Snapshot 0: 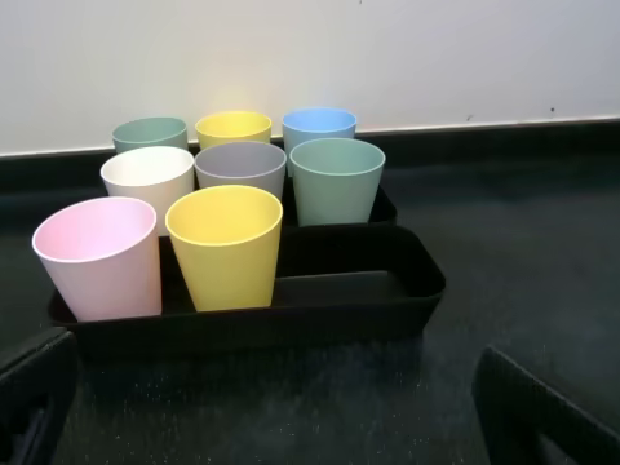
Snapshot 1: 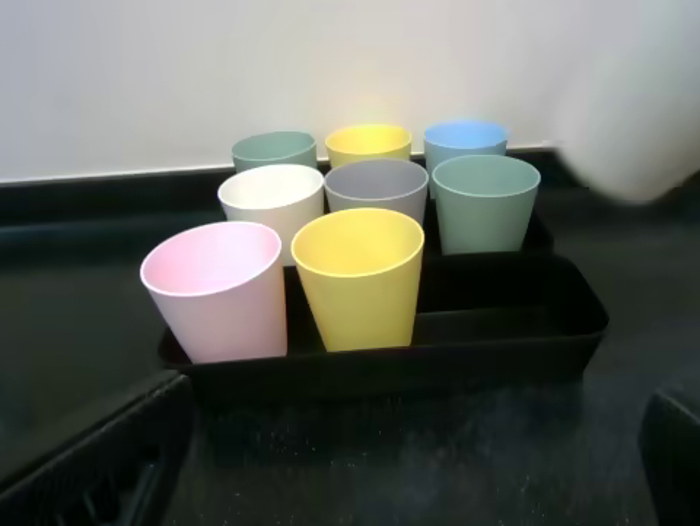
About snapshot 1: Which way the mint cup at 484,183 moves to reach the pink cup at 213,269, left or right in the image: left.
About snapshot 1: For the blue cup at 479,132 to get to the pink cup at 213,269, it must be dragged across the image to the left.
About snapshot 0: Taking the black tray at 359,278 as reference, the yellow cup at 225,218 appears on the left side in the photo.
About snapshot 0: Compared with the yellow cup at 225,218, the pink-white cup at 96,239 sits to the left in the photo.
